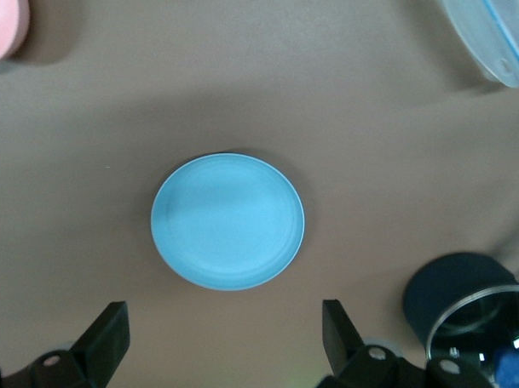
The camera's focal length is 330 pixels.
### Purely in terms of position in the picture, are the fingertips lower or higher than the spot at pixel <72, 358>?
higher

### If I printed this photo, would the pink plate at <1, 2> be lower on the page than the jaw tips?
no

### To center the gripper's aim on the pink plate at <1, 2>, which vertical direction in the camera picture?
up

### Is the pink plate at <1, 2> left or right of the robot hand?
left

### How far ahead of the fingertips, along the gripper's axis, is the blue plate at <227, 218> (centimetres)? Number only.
28.3

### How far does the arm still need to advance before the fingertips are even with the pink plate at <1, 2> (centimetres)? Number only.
21.2

